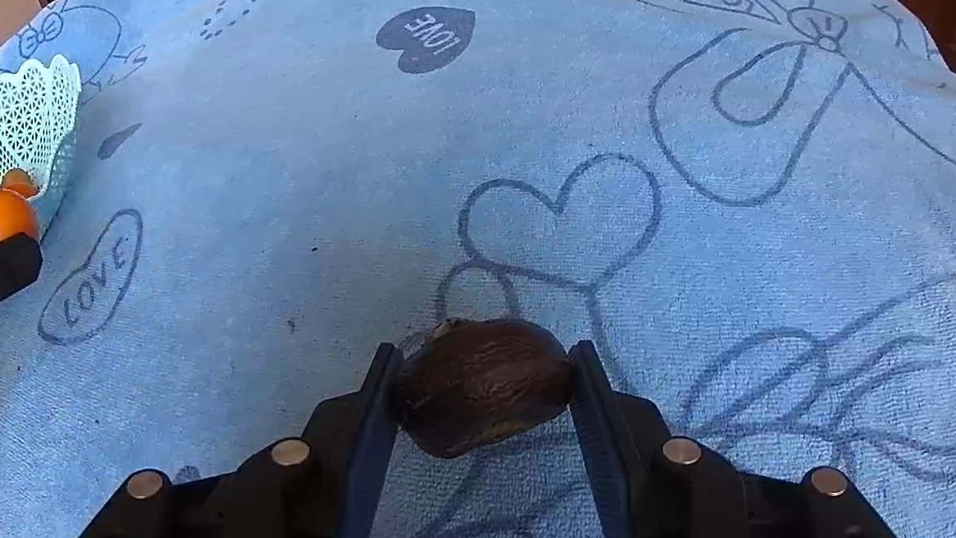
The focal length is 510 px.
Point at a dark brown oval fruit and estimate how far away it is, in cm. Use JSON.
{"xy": [479, 383], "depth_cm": 9.7}
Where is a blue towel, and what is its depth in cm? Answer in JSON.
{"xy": [716, 161], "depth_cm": 19.3}
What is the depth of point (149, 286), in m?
0.185
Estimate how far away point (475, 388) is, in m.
0.097
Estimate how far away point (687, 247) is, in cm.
16.9
